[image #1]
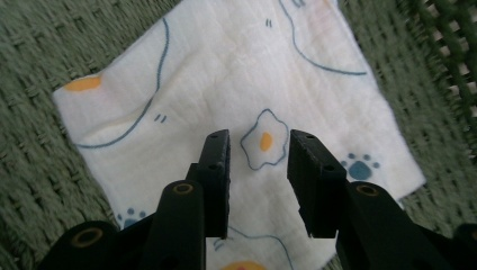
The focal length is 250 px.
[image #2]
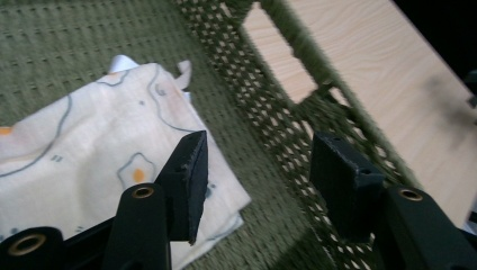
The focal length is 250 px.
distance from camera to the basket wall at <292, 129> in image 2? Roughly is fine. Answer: 20 centimetres
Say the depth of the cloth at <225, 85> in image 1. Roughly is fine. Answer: 12 centimetres
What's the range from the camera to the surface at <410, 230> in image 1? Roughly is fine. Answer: 5 centimetres
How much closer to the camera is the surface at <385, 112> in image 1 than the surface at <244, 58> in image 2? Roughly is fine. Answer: 9 centimetres
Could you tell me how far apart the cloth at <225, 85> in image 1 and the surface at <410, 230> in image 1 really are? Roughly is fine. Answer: 9 centimetres
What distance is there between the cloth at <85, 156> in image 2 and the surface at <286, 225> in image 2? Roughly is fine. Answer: 17 centimetres
